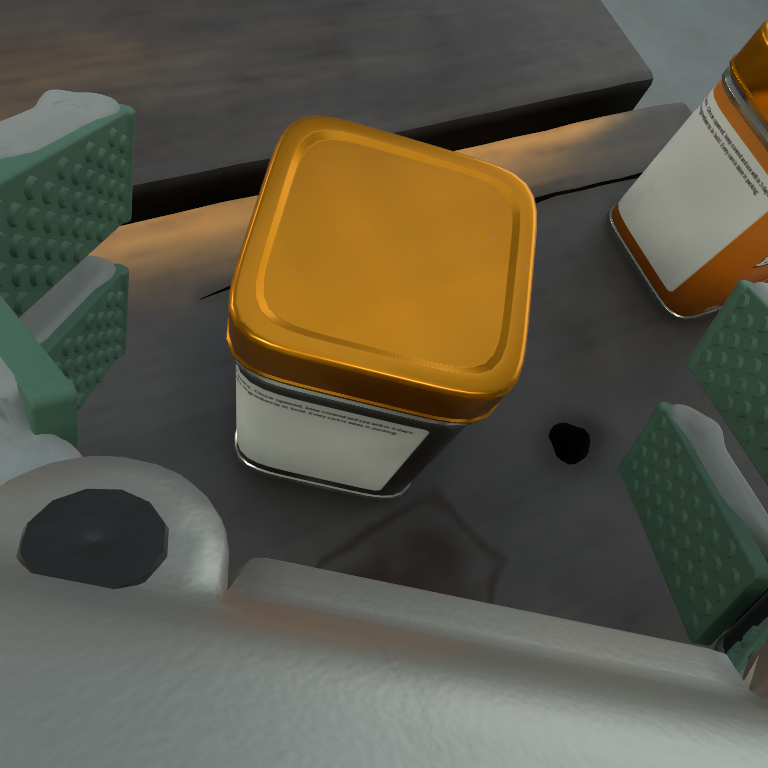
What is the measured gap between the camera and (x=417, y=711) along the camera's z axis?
0.110ft

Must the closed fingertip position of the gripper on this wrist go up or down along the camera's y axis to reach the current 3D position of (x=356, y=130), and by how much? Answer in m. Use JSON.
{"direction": "up", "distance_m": 0.058}

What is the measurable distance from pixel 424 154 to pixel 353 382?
0.235ft

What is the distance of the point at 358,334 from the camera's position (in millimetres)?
156

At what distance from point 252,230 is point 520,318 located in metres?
0.072

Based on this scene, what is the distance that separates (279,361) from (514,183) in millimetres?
87

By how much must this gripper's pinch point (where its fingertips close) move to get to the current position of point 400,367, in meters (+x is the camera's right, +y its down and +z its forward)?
(-0.002, 0.010, 0.026)

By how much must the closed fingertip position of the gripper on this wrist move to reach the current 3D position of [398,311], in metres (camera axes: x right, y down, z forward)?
(-0.003, -0.005, 0.033)

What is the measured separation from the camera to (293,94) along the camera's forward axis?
0.334 m

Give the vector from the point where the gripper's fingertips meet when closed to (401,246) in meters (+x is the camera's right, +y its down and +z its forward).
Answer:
(-0.002, -0.023, 0.040)

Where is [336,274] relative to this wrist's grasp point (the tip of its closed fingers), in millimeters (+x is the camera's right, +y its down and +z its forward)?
(-18, -14, 33)

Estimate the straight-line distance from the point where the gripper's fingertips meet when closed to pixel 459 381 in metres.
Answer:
0.033

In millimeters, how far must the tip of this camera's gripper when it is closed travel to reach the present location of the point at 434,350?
32

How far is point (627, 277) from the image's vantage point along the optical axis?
1.091ft

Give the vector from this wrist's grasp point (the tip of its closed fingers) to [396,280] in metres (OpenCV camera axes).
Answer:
(-0.003, -0.013, 0.036)

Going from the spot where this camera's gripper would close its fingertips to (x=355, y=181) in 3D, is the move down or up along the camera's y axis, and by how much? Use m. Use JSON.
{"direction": "up", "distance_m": 0.041}

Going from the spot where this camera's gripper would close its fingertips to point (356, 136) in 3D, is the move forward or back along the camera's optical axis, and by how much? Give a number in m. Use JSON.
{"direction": "forward", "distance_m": 0.051}

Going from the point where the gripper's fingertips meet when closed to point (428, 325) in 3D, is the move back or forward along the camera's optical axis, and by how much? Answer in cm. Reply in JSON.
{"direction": "forward", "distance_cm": 3.3}

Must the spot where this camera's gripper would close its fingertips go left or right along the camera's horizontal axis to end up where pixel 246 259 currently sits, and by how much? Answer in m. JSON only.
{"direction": "left", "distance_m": 0.040}

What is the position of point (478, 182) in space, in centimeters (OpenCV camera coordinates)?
(2.7, -5.8, 18.3)
